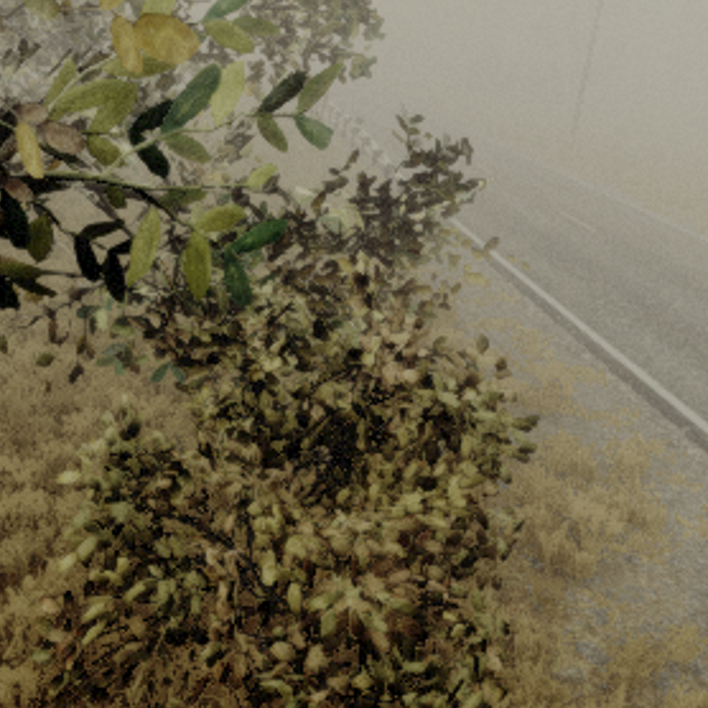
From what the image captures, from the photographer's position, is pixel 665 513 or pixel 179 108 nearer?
pixel 179 108

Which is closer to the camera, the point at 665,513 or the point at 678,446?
the point at 665,513

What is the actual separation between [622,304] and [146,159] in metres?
14.3

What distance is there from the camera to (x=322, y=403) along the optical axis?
4870 mm

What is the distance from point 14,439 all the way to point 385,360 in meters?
5.68

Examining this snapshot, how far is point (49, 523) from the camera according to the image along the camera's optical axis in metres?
8.02

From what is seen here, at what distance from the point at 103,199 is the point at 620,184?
26.6 metres

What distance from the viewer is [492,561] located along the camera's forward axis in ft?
17.6

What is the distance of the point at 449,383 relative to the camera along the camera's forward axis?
4.87 meters

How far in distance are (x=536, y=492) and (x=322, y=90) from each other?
723cm

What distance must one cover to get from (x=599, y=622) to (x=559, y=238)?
44.6ft

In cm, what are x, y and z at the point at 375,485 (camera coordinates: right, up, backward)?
(13, -73, -489)

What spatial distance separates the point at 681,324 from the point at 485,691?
452 inches

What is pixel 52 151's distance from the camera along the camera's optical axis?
206 centimetres

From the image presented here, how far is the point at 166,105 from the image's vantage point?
2.19 meters

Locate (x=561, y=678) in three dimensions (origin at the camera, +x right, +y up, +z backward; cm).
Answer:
(168, -256, -696)

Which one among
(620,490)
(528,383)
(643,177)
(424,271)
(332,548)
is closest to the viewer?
(332,548)

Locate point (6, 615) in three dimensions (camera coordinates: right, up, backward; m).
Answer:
(-2.56, -1.87, -6.32)

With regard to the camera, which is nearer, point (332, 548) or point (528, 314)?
point (332, 548)

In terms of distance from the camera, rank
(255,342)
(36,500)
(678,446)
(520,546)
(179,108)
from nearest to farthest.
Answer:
1. (179,108)
2. (255,342)
3. (36,500)
4. (520,546)
5. (678,446)

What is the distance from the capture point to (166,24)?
1.50 meters

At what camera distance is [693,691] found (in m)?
6.37
